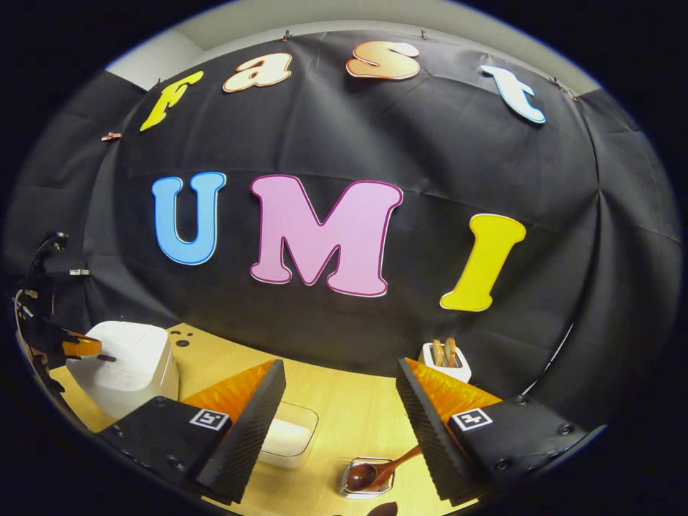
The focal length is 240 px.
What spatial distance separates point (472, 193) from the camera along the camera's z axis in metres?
0.460

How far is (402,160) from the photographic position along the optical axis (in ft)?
1.555

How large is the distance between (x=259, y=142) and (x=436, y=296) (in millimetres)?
632

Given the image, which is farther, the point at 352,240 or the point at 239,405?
the point at 352,240

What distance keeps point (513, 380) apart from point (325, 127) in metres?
0.989

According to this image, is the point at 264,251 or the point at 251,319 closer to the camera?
the point at 264,251

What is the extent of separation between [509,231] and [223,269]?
0.779 meters

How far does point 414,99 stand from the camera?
0.415 metres

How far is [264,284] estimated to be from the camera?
1.946ft

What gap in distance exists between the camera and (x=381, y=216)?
505mm

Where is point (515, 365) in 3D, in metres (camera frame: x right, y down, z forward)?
(0.541, 0.372, 0.488)

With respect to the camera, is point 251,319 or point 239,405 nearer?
point 239,405

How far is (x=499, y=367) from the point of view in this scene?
1.709ft

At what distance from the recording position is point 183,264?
61.2 centimetres

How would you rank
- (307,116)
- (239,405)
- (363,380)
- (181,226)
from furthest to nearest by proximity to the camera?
(363,380)
(181,226)
(307,116)
(239,405)

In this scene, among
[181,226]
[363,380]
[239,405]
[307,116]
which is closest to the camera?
[239,405]

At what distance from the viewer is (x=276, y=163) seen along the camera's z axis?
498 millimetres

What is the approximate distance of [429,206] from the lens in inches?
19.34

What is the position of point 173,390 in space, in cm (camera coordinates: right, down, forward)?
(-39.3, 34.7, 33.2)

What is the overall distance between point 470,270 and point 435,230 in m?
0.150

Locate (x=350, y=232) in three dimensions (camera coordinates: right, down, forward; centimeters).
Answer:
(1.4, -6.6, 52.2)

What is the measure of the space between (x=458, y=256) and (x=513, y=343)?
373 mm

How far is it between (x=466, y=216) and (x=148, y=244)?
1004 millimetres
